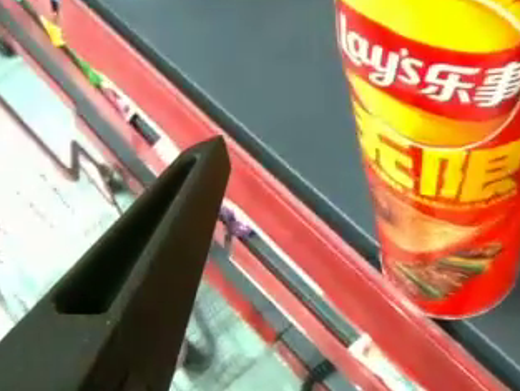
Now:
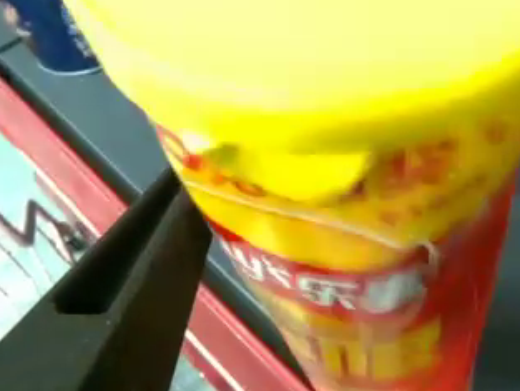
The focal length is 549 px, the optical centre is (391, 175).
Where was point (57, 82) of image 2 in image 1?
[129, 1]
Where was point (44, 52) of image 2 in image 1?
out of view
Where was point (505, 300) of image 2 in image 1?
out of view
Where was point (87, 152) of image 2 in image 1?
[158, 63]
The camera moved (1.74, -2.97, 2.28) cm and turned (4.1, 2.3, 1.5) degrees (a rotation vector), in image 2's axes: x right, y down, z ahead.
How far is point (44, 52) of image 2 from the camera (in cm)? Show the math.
Same point in image 1: out of view, so can't triangulate
Estimated depth ~ 35.7 cm
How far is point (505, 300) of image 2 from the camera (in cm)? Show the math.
Same point in image 1: out of view, so can't triangulate
Estimated depth ~ 26.5 cm
